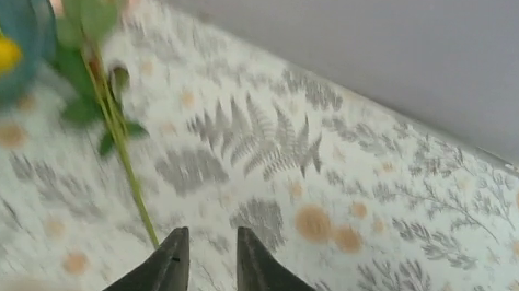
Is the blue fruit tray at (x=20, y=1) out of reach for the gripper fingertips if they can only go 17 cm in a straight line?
yes
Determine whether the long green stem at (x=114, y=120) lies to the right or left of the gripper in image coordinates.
left
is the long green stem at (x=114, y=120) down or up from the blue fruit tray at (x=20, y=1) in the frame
down
